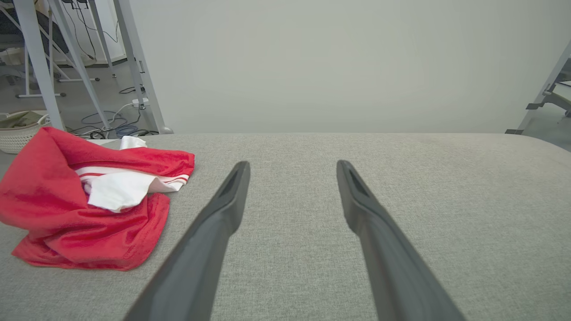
The distance between the lens and the garment near <58, 210> is 8.2 in.
The distance from point <297, 67> to the garment near <58, 210> is 22.4 in.
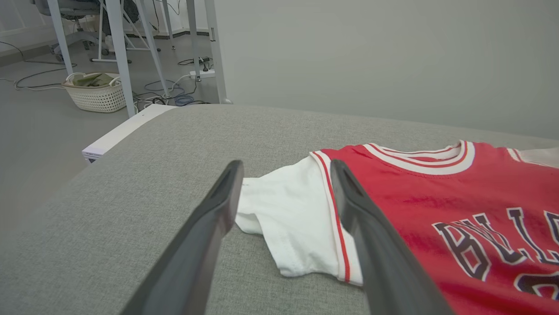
The distance between the lens and point <194, 121> is 15.6 in.
The distance from point <54, 205> to the plain partition wall near <374, 55> is 26.4 in.
